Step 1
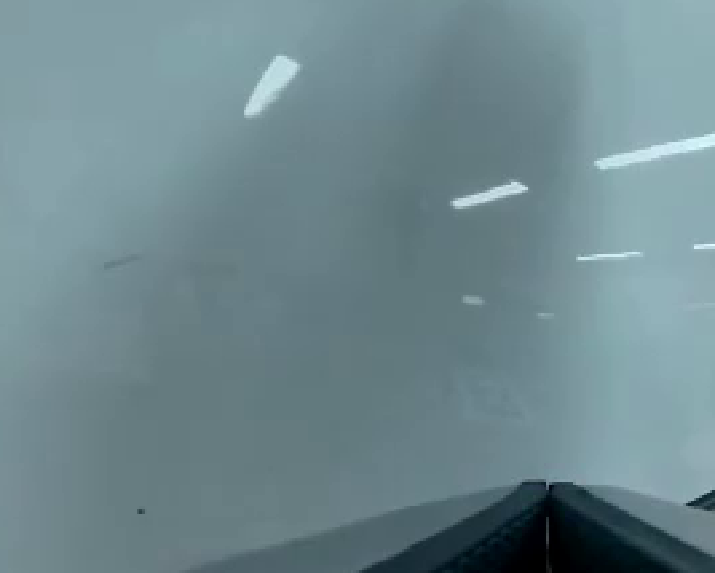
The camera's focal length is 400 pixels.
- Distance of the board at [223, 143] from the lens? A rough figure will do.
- Roughly 0.16m.
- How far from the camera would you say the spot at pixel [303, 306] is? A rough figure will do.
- Somewhere near 0.17m.
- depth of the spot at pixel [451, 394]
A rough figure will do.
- About 0.18m.
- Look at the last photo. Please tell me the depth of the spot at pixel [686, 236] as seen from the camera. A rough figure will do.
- That's 0.27m.
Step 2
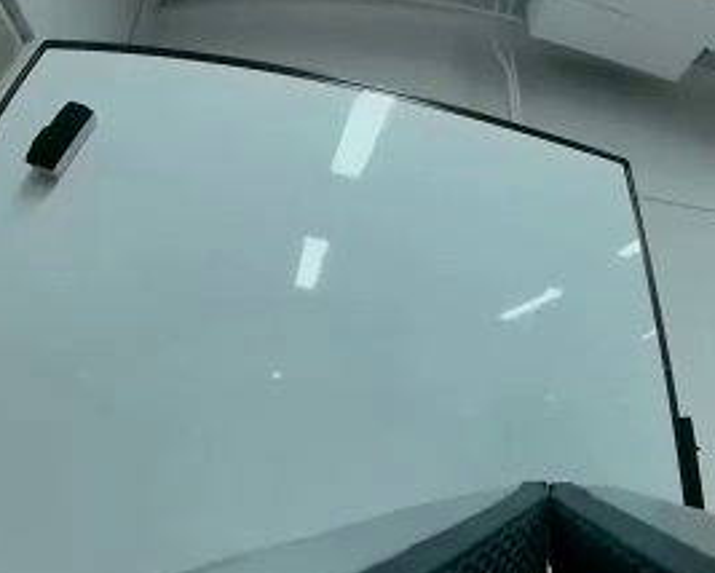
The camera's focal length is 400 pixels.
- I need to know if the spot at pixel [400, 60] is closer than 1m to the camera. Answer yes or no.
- no
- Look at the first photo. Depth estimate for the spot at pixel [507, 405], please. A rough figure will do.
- Around 0.19m.
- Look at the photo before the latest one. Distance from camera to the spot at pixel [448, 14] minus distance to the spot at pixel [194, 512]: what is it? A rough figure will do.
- Roughly 0.05m.
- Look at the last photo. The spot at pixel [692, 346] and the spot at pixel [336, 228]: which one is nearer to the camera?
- The spot at pixel [336, 228], I think.
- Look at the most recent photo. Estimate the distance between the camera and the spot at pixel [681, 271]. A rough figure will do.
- Estimated at 1.31m.
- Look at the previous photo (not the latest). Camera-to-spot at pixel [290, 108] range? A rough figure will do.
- About 0.17m from the camera.
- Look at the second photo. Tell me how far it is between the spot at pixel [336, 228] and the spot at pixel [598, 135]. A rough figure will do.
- Approximately 1.58m.
